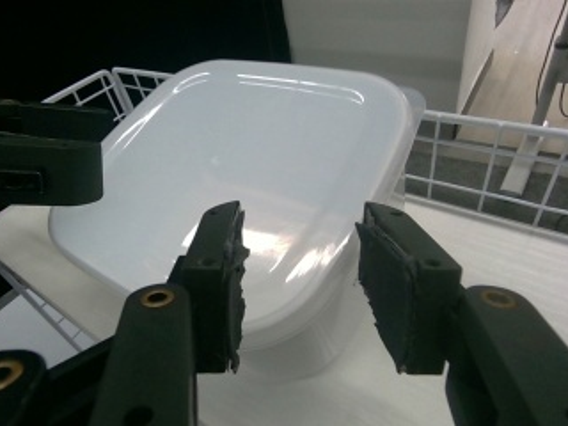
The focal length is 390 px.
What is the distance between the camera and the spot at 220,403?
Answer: It's about 144 millimetres away.
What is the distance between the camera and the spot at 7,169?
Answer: It's about 123 millimetres away.
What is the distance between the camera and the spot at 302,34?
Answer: It's about 1736 millimetres away.
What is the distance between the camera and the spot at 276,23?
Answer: It's about 1691 millimetres away.
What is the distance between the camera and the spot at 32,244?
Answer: It's about 232 millimetres away.
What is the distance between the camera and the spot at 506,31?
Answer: It's about 2276 millimetres away.
